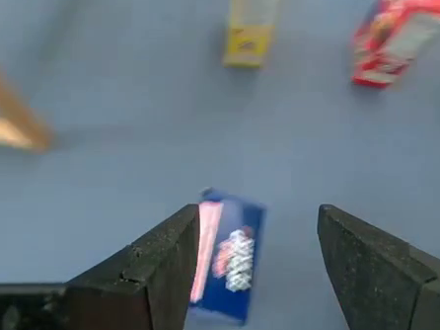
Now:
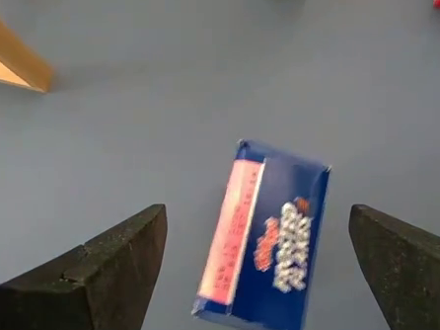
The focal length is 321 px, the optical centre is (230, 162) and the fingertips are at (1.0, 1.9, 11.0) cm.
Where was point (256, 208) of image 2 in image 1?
[216, 234]
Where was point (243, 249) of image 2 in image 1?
[207, 262]
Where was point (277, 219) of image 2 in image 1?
[230, 241]
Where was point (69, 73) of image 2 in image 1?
[65, 135]
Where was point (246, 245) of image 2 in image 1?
[210, 260]
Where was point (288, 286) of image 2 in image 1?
[236, 287]
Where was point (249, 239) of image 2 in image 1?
[211, 255]
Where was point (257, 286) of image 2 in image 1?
[216, 287]
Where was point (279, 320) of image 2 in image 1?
[231, 310]
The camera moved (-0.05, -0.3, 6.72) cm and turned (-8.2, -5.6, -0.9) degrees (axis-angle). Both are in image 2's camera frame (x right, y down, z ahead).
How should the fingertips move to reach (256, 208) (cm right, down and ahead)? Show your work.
In image 1: (216, 234)
Lens distortion: small
With the camera's turn undone = (216, 234) rotated by (8.2, 5.6, 0.9) degrees = (247, 187)
Shift in y = 187 - 208 = -21 px
Pixels from centre = 187 - 162 = 25 px
Depth = (focal length × move down - pixels from centre × move ahead) / shift = (321 × (-0.3) - 25 × 6.72) / (-21) = (-96.3 - 168) / (-21) = -264.3 / (-21) = 12.6 cm
Right of the camera = (x - centre x) × depth / focal length = (256 - 230) × 12.6 / 321 = 1.0 cm
Down from the camera = (y - centre y) × depth / focal length = (208 - 162) × 12.6 / 321 = 1.8 cm
From the fingertips = (right, down, depth) - fingertips = (1.0, 1.8, 12.6) - (1.0, 1.9, 11.0) = (0.0, -0.1, 1.6) cm
If I closed now, would that point be between the fingertips? no
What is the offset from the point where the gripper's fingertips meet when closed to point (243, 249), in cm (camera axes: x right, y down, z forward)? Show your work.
In image 1: (207, 262)
Lens distortion: small
With the camera's turn undone = (207, 262) rotated by (8.2, 5.6, 0.9) degrees = (238, 213)
Shift in y = 213 - 249 = -36 px
Pixels from centre = 213 - 162 = 51 px
Depth = (focal length × move down - pixels from centre × move ahead) / shift = (321 × (-0.3) - 51 × 6.72) / (-36) = (-96.3 - 342.72) / (-36) = -439.02 / (-36) = 12.2 cm
Right of the camera = (x - centre x) × depth / focal length = (243 - 230) × 12.2 / 321 = 0.5 cm
Down from the camera = (y - centre y) × depth / focal length = (249 - 162) × 12.2 / 321 = 3.3 cm
From the fingertips = (right, down, depth) - fingertips = (0.5, 3.3, 12.2) - (1.0, 1.9, 11.0) = (-0.5, 1.4, 1.2) cm
If I closed now, would that point be between the fingertips? maybe
